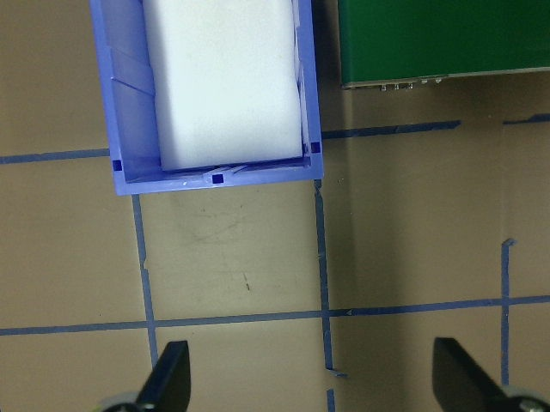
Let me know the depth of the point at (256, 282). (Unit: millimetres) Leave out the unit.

580

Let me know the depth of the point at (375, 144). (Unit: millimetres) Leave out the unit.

546

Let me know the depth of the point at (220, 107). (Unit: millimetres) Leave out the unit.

527

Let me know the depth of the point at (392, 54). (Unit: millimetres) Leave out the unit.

466

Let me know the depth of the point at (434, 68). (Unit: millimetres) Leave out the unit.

464

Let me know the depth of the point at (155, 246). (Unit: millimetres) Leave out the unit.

582

